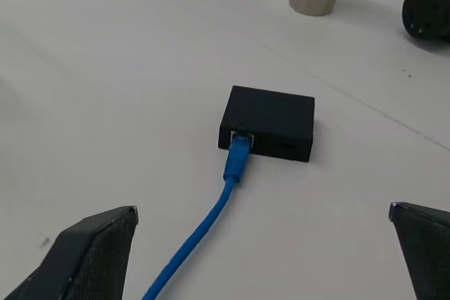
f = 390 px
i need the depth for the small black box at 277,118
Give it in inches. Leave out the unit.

9.6

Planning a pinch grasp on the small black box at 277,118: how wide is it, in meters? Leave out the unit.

0.055

